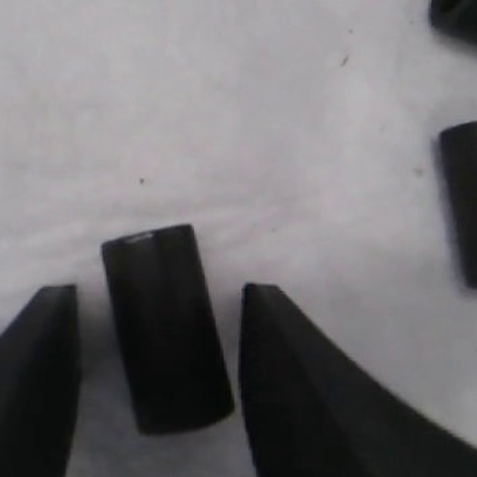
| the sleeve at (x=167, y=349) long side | 0.03m |
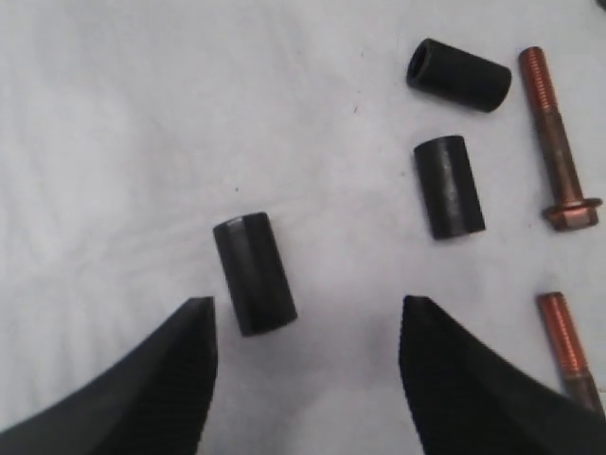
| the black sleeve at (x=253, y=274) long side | 0.03m |
